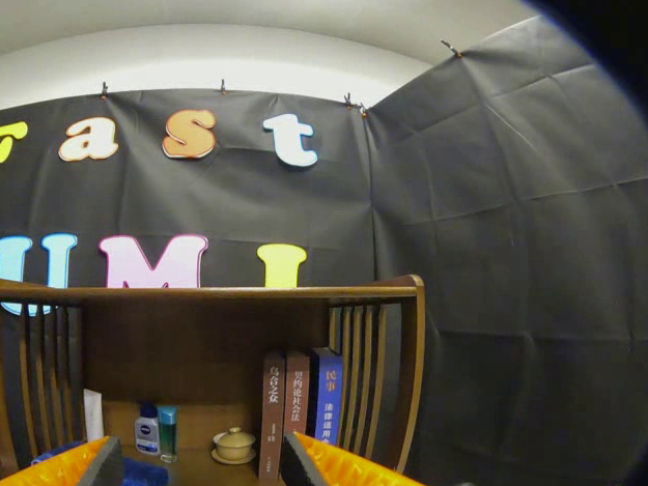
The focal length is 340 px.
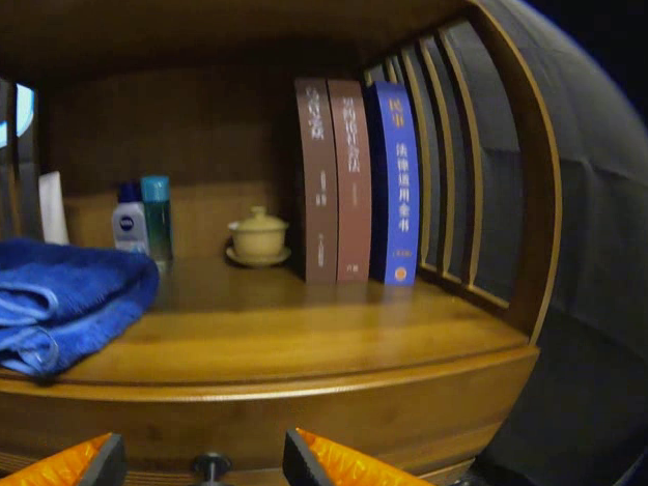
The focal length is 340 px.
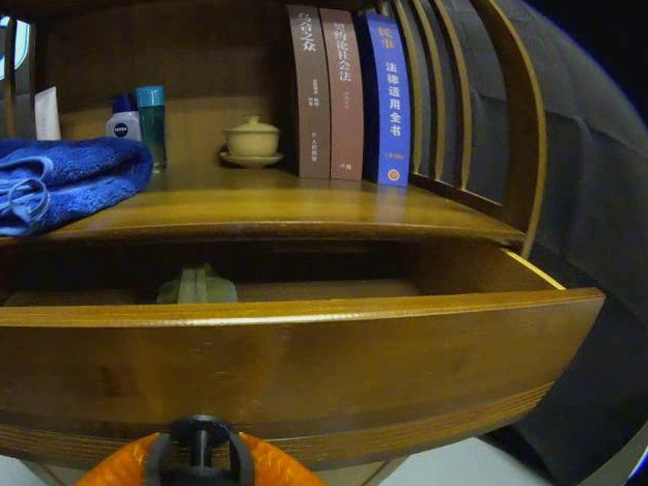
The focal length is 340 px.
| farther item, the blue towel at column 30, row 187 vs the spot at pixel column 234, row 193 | The spot at pixel column 234, row 193. |
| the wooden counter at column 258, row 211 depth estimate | 21.9cm. |
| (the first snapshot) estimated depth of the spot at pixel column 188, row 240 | 108.6cm. |
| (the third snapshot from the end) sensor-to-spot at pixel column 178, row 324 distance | 62.2cm. |
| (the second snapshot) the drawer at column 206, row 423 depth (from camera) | 15.5cm. |
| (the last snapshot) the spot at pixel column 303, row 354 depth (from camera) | 11.7cm. |
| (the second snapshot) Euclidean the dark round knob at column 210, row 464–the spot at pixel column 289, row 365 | 8.8cm. |
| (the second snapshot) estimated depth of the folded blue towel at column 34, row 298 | 16.3cm. |
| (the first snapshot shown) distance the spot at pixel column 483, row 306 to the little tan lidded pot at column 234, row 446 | 77.9cm. |
